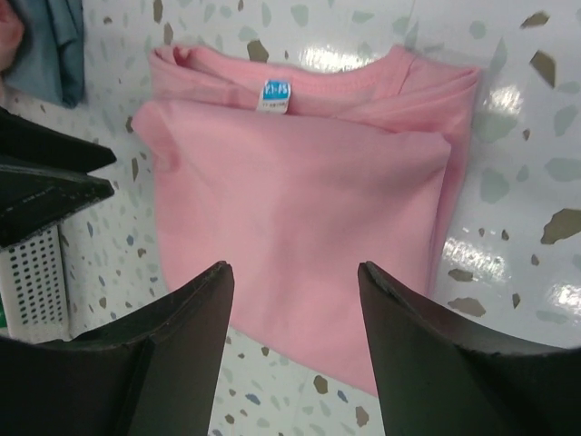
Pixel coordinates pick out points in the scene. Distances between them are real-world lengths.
<question>Find the distance between point x=335, y=217 and point x=265, y=422.</question>
<answer>10.3 inches.</answer>
<question>Find the distance between point x=493, y=209 and point x=224, y=143.</question>
<answer>6.7 inches.</answer>
<question>Find the distance between point x=257, y=279 and point x=108, y=118.</question>
<answer>9.9 inches.</answer>
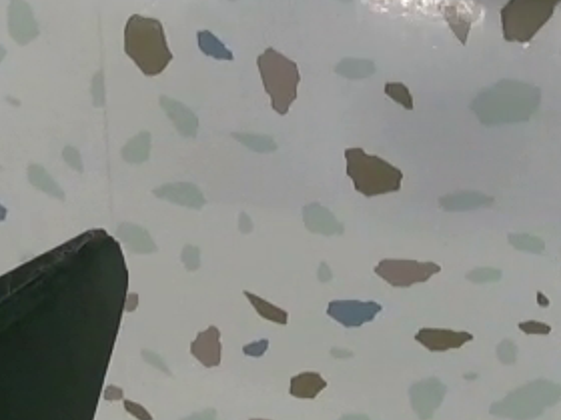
<question>Find the distance between point x=143, y=13 and point x=5, y=65.</question>
<answer>2.1 inches.</answer>
<question>Find the distance between point x=219, y=377 and point x=151, y=129.</question>
<answer>4.2 inches.</answer>
<question>Find the distance between point x=469, y=13 and point x=77, y=175.</question>
<answer>5.5 inches.</answer>
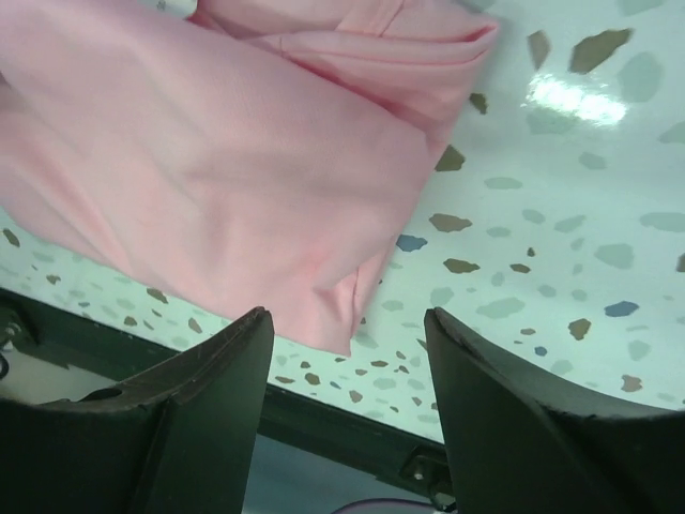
<question>Find the distance between point x=576, y=238 and point x=253, y=465.</question>
<answer>20.0 inches.</answer>
<question>Find the distance between point x=566, y=331 and point x=138, y=399.</question>
<answer>9.7 inches.</answer>
<question>Find the distance between point x=155, y=272 and point x=278, y=330.</question>
<answer>3.4 inches.</answer>
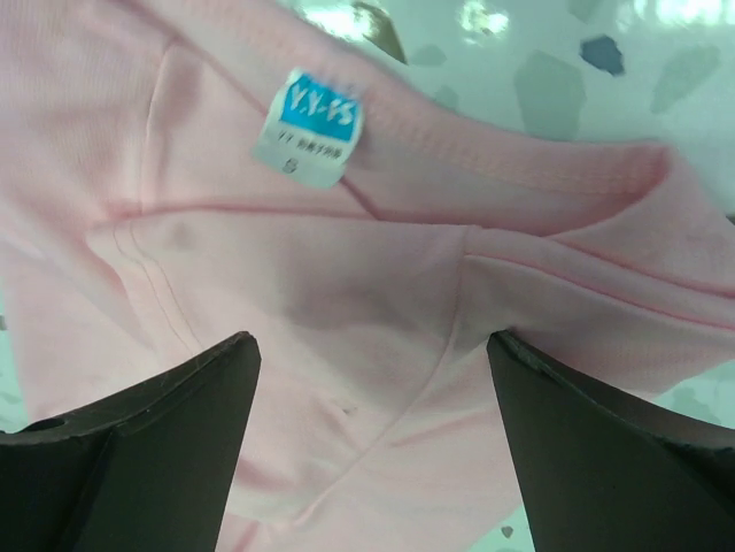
<question>Find the distance between point x=250, y=248 and point x=372, y=62.</question>
<answer>2.8 inches.</answer>
<question>Find the distance between point x=142, y=454 and point x=399, y=148.</question>
<answer>3.7 inches.</answer>
<question>Find the distance between point x=165, y=220 and point x=472, y=104.</question>
<answer>4.3 inches.</answer>
